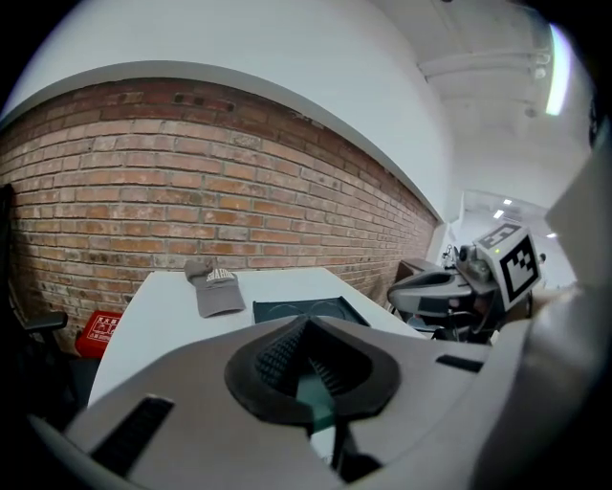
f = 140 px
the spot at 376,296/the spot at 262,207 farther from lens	the spot at 376,296
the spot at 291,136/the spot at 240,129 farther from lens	the spot at 291,136
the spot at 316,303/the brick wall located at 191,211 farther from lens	the brick wall located at 191,211
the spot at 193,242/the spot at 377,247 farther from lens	the spot at 377,247
